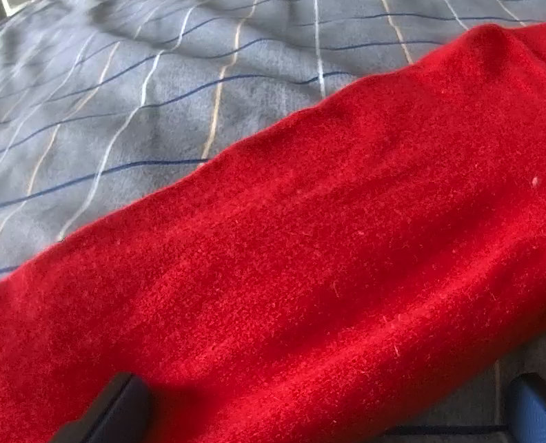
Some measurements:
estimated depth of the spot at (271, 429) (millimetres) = 76
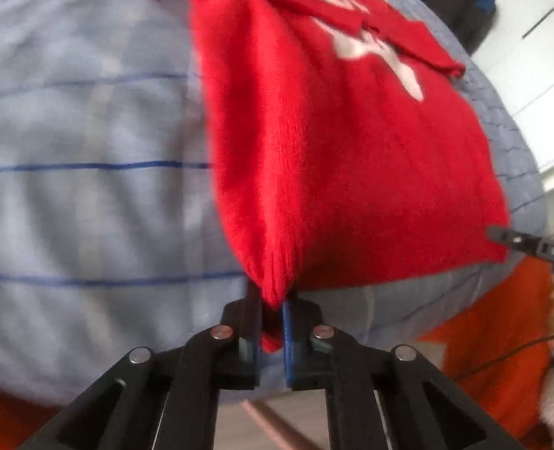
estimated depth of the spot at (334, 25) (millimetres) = 183
